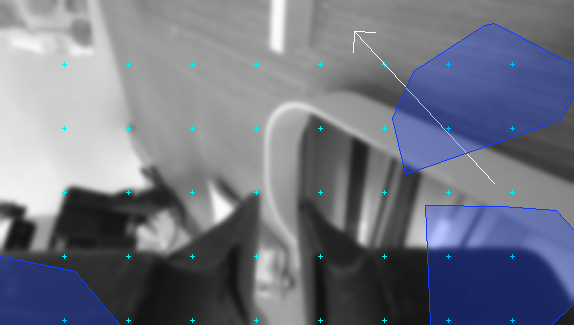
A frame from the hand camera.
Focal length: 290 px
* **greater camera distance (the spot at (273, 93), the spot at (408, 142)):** the spot at (273, 93)
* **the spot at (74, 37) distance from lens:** 35cm
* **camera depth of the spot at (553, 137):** 11cm
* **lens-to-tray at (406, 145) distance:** 12cm
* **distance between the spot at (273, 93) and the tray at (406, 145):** 14cm
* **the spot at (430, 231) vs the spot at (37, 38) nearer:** the spot at (430, 231)
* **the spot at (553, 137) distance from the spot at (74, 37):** 46cm
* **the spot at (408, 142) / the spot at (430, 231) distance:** 5cm
